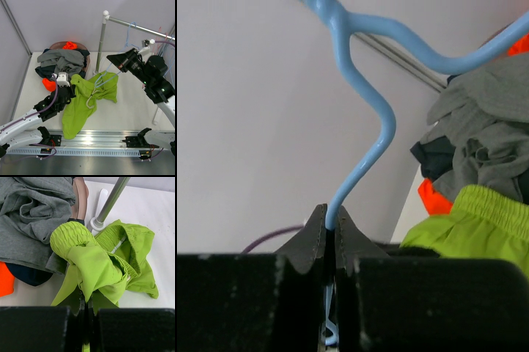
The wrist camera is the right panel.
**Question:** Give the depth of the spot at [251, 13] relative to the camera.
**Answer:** Roughly 72.4 centimetres from the viewpoint.

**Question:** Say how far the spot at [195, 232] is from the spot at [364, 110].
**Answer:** Around 58.9 centimetres.

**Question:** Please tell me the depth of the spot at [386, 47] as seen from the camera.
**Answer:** Its depth is about 87.4 centimetres.

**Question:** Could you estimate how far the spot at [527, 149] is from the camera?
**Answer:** It's roughly 45.8 centimetres from the lens.

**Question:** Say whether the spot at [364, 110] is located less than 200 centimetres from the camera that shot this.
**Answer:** yes

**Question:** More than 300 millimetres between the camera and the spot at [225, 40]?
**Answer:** yes

